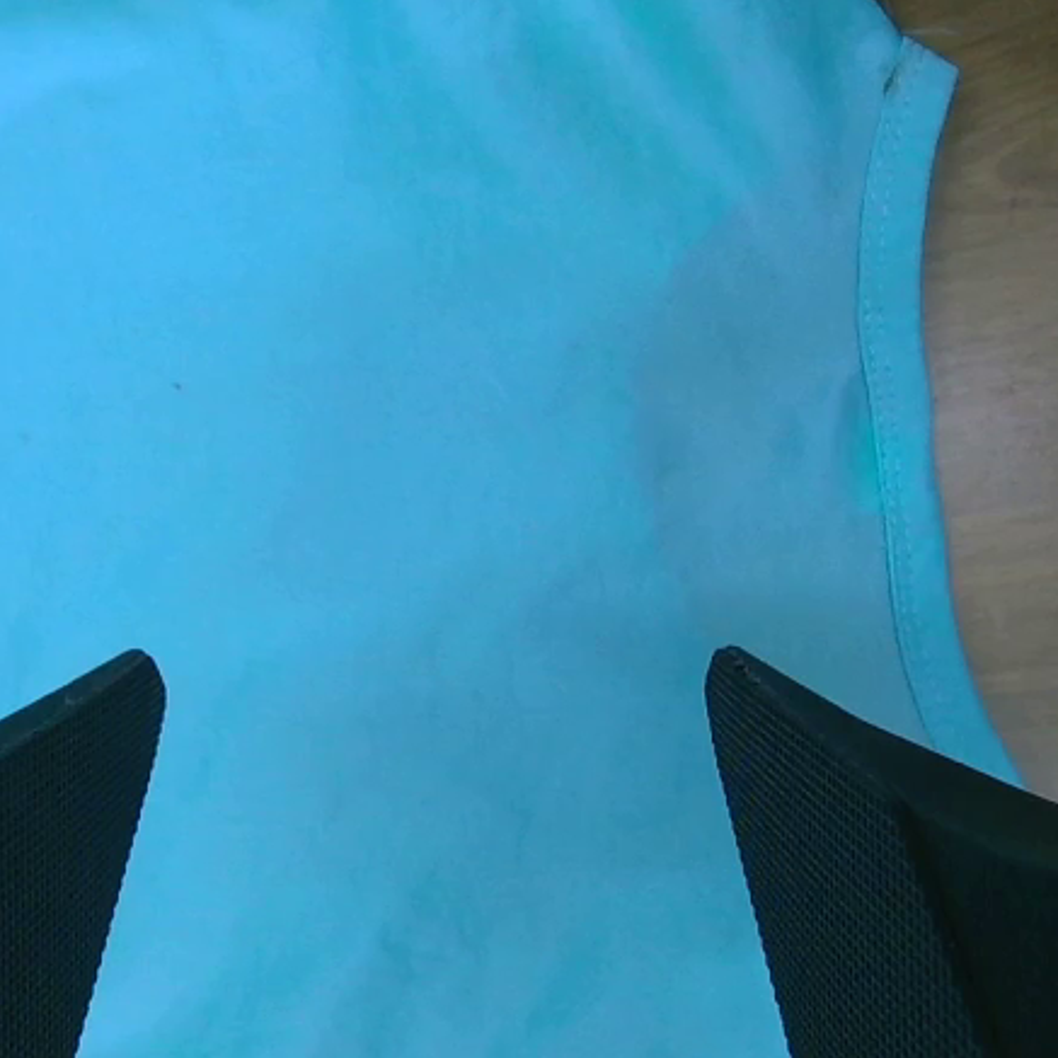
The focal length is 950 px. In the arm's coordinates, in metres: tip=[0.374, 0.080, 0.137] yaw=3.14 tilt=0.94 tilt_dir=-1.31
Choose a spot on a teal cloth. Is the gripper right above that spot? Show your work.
Teal cloth: at (403, 345)
Going straight down, the gripper lands at: (591, 623)
Error right in the image: about -0.054 m
Error up in the image: about 0.082 m
Image right, in the arm's axes = (cos(yaw), sin(yaw)) = (cos(3.14), sin(3.14)) = (-1.000, 0.002)
Image up, in the arm's axes = (-sin(yaw), cos(yaw)) = (-0.002, -1.000)
Move = error right * image right + error up * image up = -0.054 * (-1.000, 0.002) + 0.082 * (-0.002, -1.000) = (0.054, -0.082) m
Goal = tip + move = (0.374, 0.080) + (0.054, -0.082) = (0.428, -0.002) m
Distance to move = sqrt(0.054^2 + (-0.082)^2) = 0.098 m
Lined up (within 0.02 m)? 0.098 >= 0.02, so no
